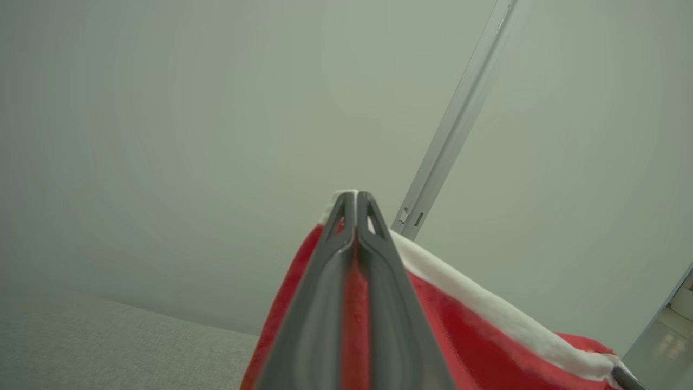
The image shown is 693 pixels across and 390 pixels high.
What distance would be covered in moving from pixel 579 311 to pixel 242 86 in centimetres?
110.8

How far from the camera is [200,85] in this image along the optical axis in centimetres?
47.3

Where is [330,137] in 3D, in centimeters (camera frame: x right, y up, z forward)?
(-3.2, 9.8, 53.3)

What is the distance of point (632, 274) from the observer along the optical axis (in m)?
0.768

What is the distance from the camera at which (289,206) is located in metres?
0.558

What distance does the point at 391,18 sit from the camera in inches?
19.23

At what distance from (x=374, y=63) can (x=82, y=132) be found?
560 millimetres

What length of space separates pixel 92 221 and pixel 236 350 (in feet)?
1.537

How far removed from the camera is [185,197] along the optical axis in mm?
521

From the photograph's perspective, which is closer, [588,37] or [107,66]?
[107,66]

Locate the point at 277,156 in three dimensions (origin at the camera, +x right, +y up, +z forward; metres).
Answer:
(-0.138, 0.059, 0.527)

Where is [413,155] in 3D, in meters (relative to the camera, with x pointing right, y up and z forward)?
(0.145, 0.067, 0.569)

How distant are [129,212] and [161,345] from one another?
39.1cm

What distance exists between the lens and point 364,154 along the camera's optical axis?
55.2 cm

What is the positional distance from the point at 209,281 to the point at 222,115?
14.21 inches

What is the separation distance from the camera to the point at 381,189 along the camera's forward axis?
0.579m

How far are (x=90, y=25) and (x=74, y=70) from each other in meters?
0.082

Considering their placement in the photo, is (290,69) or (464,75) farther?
(464,75)

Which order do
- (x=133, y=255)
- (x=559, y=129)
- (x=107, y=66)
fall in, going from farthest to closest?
(x=559, y=129)
(x=133, y=255)
(x=107, y=66)

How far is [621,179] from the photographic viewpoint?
67.0cm

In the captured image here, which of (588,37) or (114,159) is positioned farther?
(588,37)

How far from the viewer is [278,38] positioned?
0.472m

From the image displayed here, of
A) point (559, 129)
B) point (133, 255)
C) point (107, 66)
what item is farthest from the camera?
point (559, 129)
